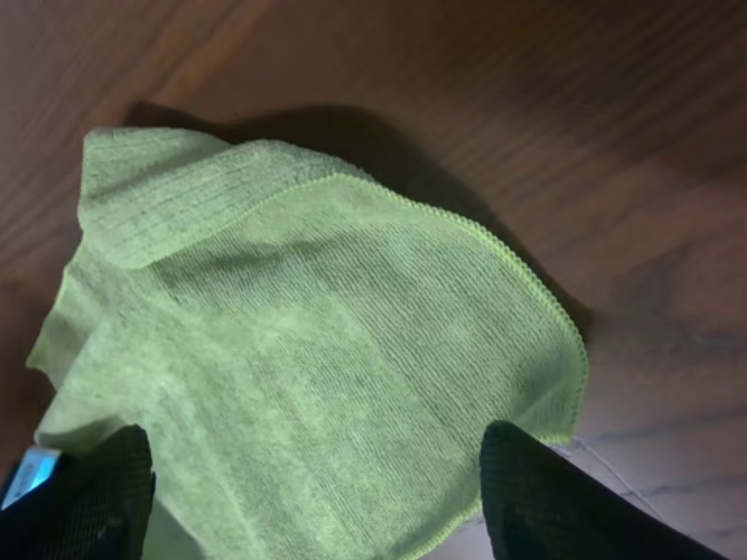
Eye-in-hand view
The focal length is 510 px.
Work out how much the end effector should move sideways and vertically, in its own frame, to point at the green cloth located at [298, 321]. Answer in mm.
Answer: 6 to the left, 48 down
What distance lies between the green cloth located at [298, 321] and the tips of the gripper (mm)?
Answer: 147
